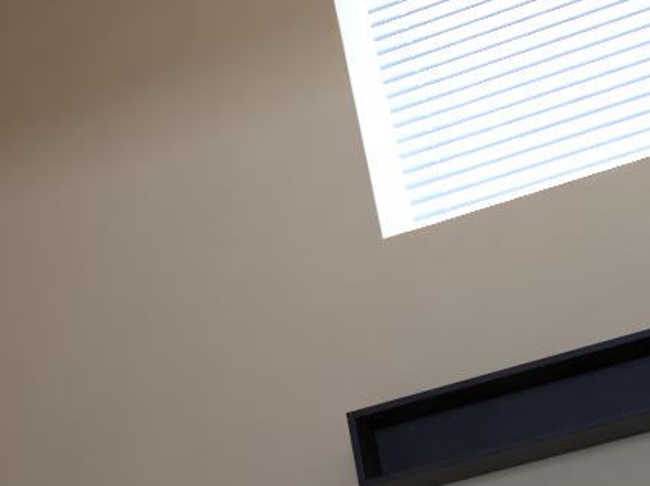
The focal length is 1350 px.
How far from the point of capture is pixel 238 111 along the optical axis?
451 cm

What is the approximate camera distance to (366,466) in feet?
12.4

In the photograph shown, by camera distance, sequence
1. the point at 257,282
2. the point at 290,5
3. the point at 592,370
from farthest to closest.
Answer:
the point at 290,5
the point at 257,282
the point at 592,370

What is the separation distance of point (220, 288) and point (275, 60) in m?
0.80

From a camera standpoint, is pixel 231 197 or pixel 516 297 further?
pixel 231 197

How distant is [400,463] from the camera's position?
389 centimetres

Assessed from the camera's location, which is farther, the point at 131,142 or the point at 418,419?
the point at 131,142

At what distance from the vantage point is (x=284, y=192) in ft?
14.3

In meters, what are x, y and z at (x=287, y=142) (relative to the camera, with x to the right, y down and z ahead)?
(-0.12, -0.33, 4.40)

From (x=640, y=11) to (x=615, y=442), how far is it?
154cm

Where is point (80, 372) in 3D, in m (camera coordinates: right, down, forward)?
(-0.79, 0.42, 4.41)

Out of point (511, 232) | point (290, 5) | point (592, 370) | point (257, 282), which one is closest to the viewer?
point (592, 370)

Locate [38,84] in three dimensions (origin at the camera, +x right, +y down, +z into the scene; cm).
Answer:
(-104, -58, 487)

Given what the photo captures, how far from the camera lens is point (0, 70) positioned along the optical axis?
4963 mm

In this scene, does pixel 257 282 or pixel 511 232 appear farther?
pixel 257 282

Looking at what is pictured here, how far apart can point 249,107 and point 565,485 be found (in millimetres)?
1627

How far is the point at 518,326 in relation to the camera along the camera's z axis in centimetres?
392

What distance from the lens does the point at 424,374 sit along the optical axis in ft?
13.0

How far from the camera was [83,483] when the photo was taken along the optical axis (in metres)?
4.28

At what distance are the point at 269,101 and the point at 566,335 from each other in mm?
1297

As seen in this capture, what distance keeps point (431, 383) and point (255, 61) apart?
130cm

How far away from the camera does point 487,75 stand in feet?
15.1

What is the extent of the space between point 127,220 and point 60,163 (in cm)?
38
